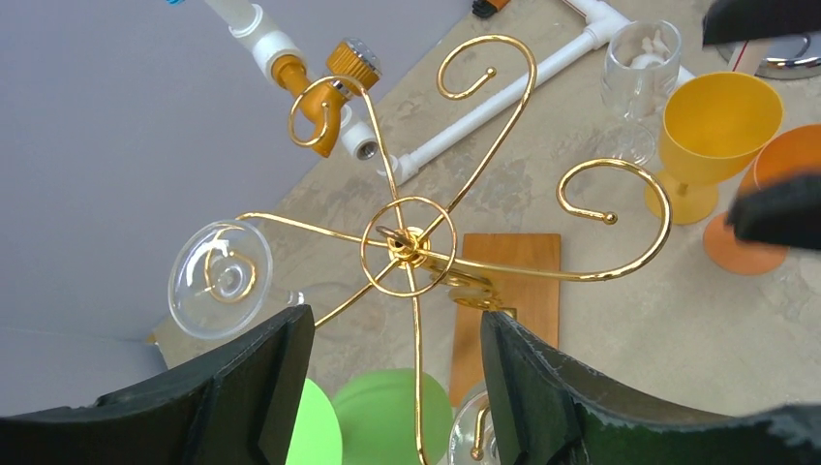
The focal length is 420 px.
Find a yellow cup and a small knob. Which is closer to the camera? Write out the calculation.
Yellow cup: at (725, 107), depth ~ 37.3 cm
Small knob: at (351, 62), depth ~ 30.1 cm
Comparison: 30.1 < 37.3
Closer to the camera: small knob
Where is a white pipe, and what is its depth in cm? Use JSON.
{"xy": [605, 19], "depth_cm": 56.0}
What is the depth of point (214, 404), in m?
0.07
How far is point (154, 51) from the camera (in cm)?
46.3
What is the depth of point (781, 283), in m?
0.43
